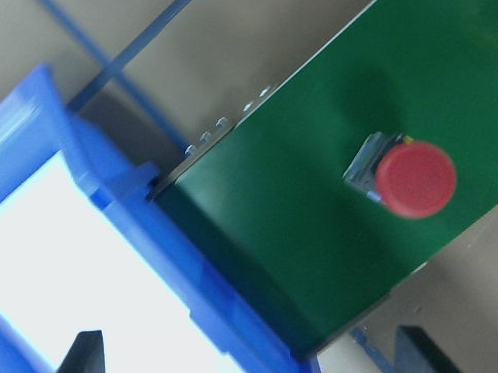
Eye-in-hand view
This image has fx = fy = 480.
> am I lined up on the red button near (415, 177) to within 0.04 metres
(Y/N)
N.
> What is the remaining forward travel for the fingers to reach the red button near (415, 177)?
3.2 inches more.
